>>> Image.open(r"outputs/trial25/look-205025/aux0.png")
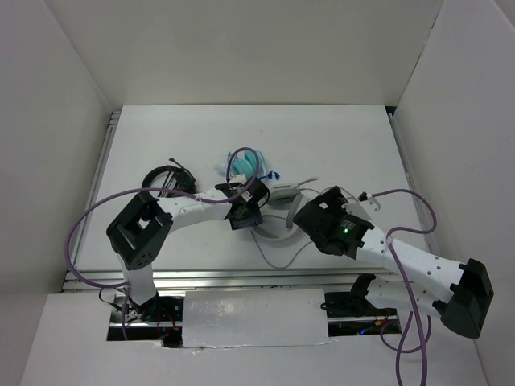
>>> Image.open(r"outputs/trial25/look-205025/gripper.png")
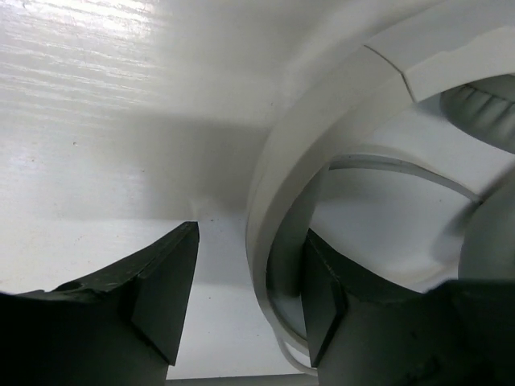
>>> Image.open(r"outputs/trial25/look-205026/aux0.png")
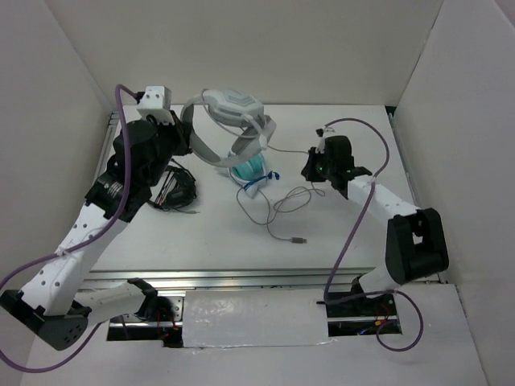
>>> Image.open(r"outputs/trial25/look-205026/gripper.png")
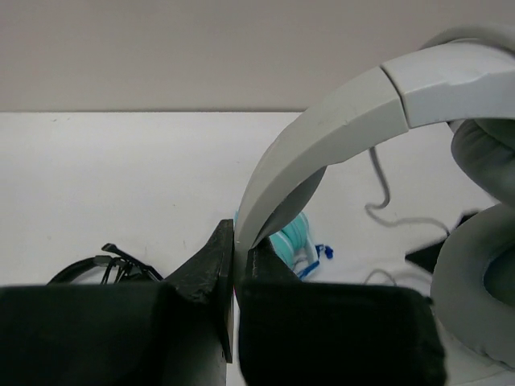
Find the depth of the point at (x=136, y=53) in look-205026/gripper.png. 56.6cm
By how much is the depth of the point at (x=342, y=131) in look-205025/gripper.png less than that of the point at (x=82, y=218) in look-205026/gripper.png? 44.7cm
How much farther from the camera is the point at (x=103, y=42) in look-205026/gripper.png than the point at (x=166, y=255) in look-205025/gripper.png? 43.6cm
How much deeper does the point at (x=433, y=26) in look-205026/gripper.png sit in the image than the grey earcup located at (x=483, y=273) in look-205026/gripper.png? 46.1cm
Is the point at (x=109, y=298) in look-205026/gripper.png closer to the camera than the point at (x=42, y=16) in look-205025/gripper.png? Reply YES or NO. YES
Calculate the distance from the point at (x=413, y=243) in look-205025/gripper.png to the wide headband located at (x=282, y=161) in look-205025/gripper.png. 13.6cm
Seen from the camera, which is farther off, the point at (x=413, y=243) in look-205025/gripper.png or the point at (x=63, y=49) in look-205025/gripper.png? the point at (x=413, y=243) in look-205025/gripper.png
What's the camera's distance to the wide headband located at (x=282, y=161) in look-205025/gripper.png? 10.2cm
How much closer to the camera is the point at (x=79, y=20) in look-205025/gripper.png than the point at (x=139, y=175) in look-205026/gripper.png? 48.6cm
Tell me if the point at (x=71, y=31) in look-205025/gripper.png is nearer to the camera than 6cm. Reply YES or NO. NO
